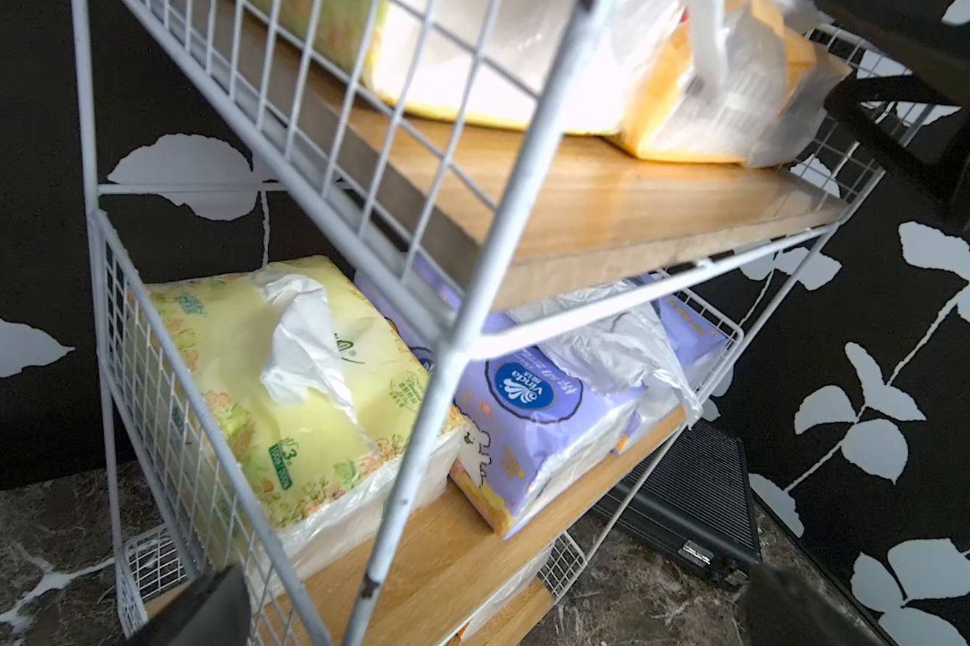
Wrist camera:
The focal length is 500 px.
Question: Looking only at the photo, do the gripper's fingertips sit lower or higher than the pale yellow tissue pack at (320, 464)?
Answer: lower

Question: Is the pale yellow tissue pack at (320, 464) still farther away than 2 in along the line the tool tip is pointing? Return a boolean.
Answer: true

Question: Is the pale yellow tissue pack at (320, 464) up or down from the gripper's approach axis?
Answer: down

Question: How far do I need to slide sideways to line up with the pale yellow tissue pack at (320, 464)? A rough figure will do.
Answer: 6 cm to the left

